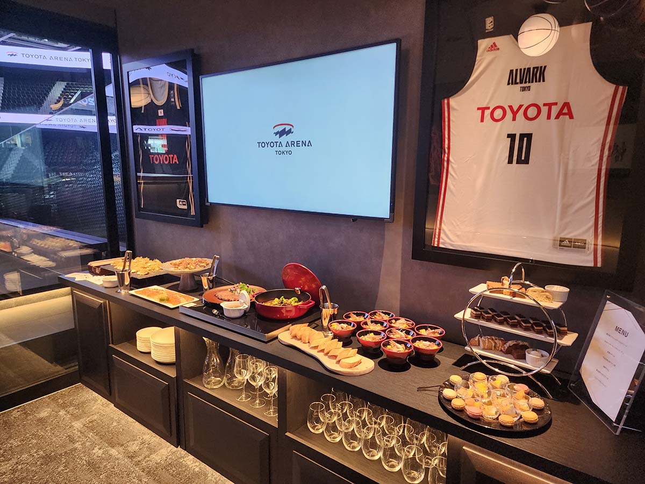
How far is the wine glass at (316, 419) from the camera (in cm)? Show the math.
Endpoints: (316, 401), (316, 434)
True size ~ 13.4 cm
Size in pixels = 434 - 401 = 33 px
Focal length ~ 430 px
Distance from the camera = focal length * true size / size in pixels = 430 * 13.4 / 33 = 174.6 cm
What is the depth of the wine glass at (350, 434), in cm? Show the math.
Endpoints: (353, 417), (351, 451)
True size ~ 13.2 cm
Size in pixels = sqrt((353 - 351)**2 + (451 - 417)**2) = 34 px
Distance from the camera = focal length * true size / size in pixels = 430 * 13.2 / 34 = 166.9 cm
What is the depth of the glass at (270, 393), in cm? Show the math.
Endpoints: (269, 365), (269, 416)
True size ~ 22.2 cm
Size in pixels = 416 - 365 = 51 px
Distance from the camera = focal length * true size / size in pixels = 430 * 22.2 / 51 = 187.2 cm
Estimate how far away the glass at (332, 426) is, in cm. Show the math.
Endpoints: (333, 409), (333, 443)
True size ~ 13.2 cm
Size in pixels = 443 - 409 = 34 px
Distance from the camera = focal length * true size / size in pixels = 430 * 13.2 / 34 = 166.9 cm
